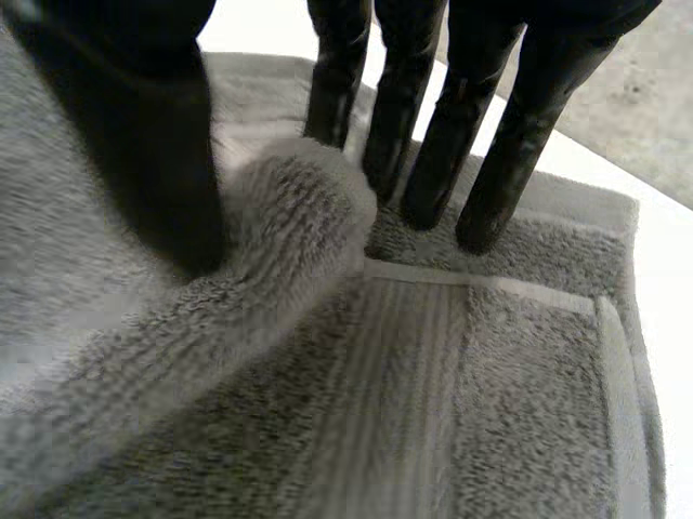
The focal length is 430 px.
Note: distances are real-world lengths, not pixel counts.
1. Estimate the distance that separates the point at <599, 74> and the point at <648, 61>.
4.6 cm.
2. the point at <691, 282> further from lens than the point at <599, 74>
No.
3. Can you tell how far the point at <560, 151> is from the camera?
49.1 cm.
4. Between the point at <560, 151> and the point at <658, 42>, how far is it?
14.1 cm.
